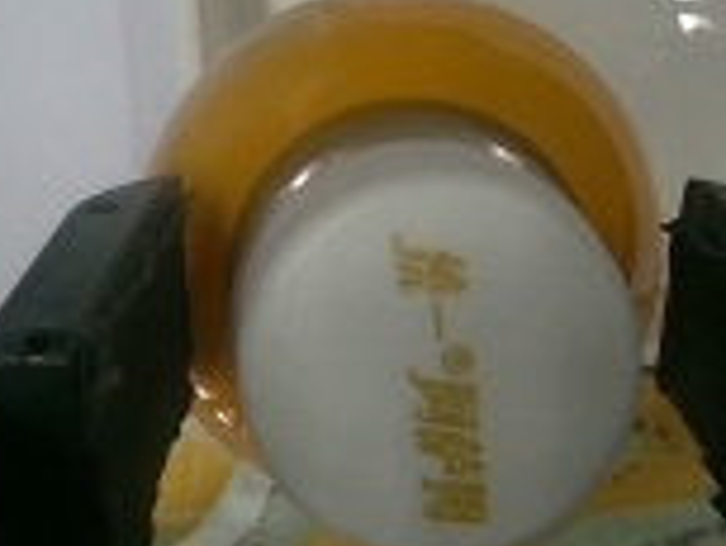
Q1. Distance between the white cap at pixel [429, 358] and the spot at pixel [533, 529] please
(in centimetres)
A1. ~1.9 cm

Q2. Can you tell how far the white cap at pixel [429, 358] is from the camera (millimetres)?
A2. ~90 mm

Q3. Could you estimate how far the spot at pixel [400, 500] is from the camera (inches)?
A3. ~3.7 in

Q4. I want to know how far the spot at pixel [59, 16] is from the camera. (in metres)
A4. ~0.228 m

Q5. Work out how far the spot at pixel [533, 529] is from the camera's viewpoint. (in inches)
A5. ~3.8 in

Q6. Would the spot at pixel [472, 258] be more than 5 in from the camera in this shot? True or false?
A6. false

